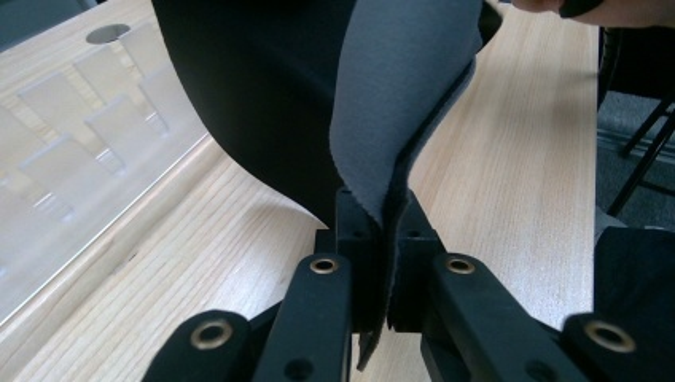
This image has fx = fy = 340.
the grey fabric near (398, 96) vs the point at (503, 245) farther: The point at (503, 245).
the grey fabric near (398, 96) to the tray near (88, 120) dist: 7.8 in.
distance camera to the point at (602, 187): 47.5 in.
larger camera distance the point at (585, 118) or the point at (131, 276): The point at (585, 118).
